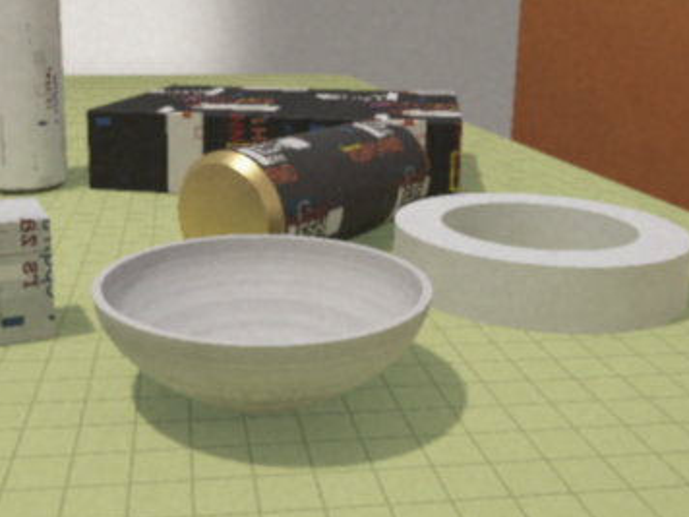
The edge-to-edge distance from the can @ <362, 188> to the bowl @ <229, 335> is 2.9cm.
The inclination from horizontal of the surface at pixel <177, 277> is 60°.
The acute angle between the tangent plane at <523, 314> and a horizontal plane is 90°.
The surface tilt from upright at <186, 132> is 0°.
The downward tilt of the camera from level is 17°.
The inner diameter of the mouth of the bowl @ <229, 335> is 9.0cm.
